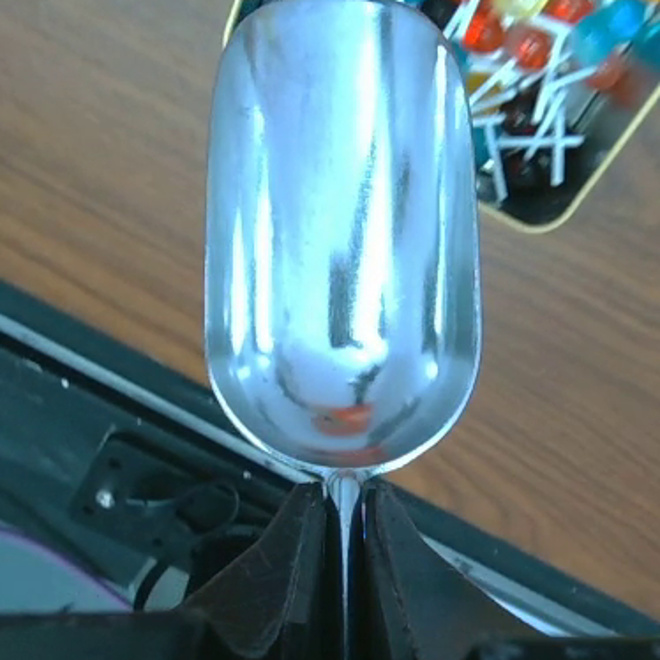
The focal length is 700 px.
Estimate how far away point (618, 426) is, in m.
0.323
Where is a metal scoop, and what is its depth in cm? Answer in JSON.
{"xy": [345, 255], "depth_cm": 12.9}
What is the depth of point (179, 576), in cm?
39.5
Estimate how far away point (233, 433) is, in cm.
34.8
